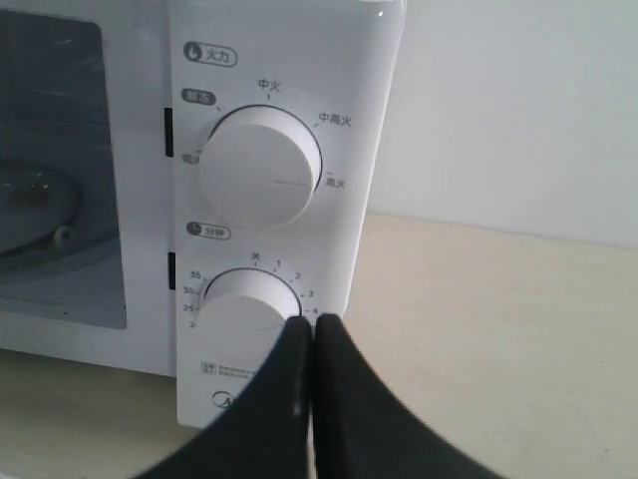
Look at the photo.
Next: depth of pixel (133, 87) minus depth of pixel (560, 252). About -34.0 centimeters
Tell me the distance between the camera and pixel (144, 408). About 31.0 centimeters
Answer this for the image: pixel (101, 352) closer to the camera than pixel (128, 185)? No
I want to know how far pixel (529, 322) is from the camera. About 43.3 centimeters
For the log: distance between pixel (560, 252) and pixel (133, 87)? About 49.6 centimeters
